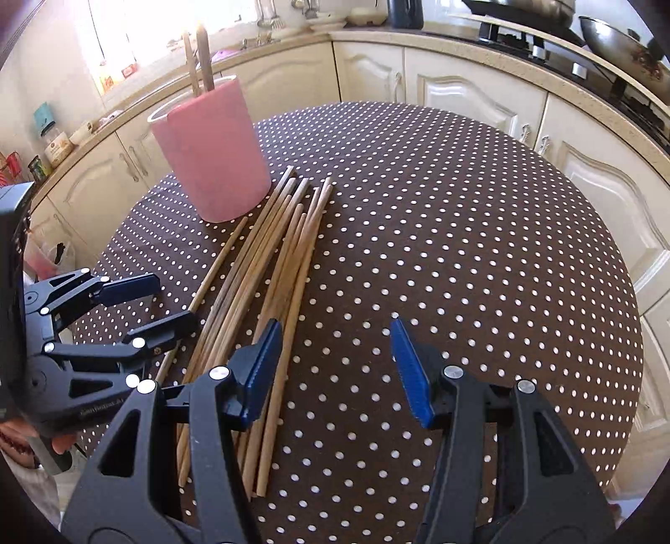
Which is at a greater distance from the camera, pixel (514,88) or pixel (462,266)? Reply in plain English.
Ranking pixel (514,88) and pixel (462,266) by depth, the farther comes out as pixel (514,88).

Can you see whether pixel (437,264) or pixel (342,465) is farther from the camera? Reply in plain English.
Given pixel (437,264) and pixel (342,465), the farther one from the lens is pixel (437,264).

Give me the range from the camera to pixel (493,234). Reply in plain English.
The photo places pixel (493,234) at a depth of 16.8 cm.

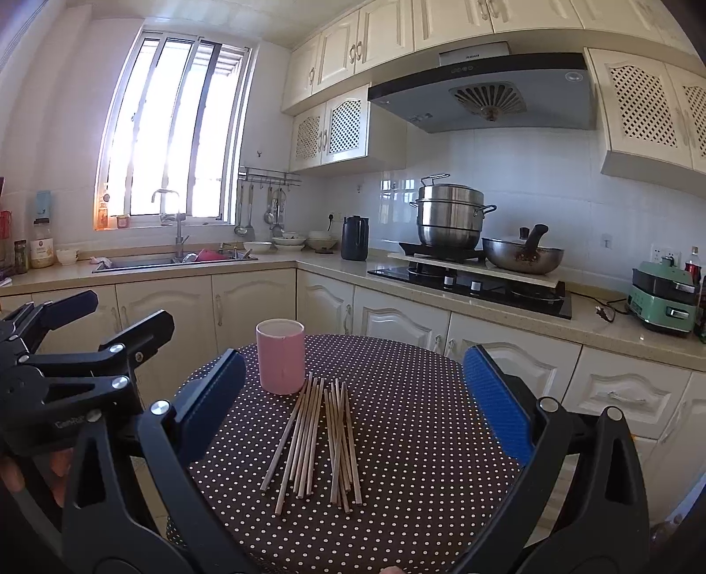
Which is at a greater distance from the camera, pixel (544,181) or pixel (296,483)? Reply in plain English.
Ranking pixel (544,181) and pixel (296,483) by depth, the farther comes out as pixel (544,181).

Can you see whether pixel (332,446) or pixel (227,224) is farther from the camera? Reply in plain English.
Given pixel (332,446) and pixel (227,224), the farther one from the lens is pixel (227,224).

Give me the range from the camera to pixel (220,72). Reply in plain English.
The photo places pixel (220,72) at a depth of 140.5 cm.

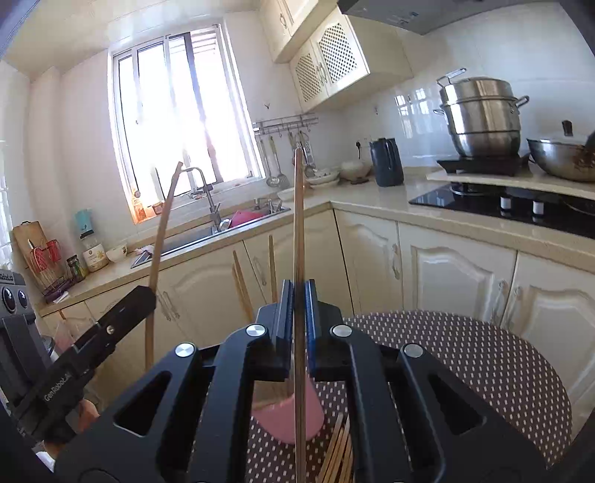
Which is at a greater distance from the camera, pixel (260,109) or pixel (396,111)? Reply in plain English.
Ranking pixel (260,109) and pixel (396,111) by depth, the farther comes out as pixel (260,109).

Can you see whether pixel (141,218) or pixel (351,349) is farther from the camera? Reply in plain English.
Given pixel (141,218) and pixel (351,349), the farther one from the lens is pixel (141,218).

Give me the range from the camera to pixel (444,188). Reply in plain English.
The photo places pixel (444,188) at a depth of 73.6 cm.

